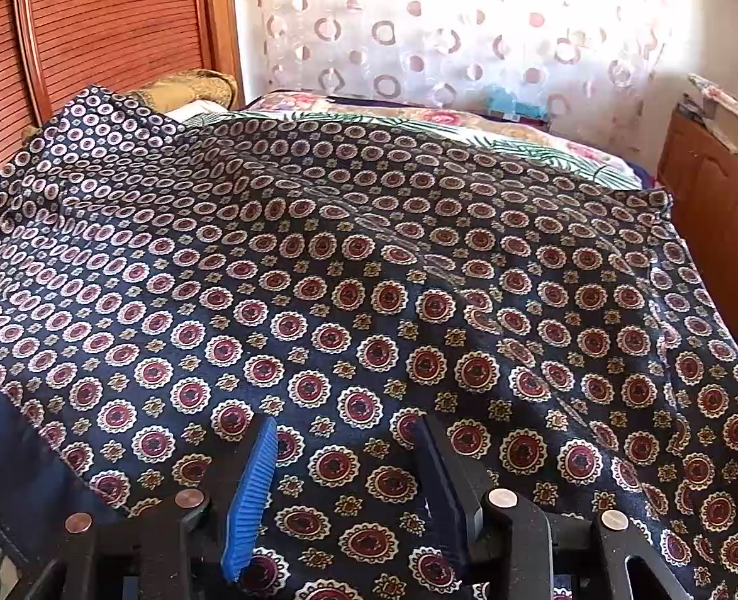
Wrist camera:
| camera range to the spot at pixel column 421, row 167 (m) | 0.258 |
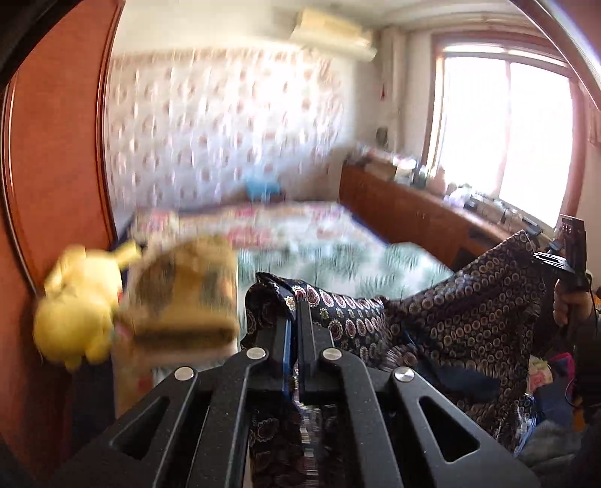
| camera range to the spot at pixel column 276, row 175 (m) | 2.195 |
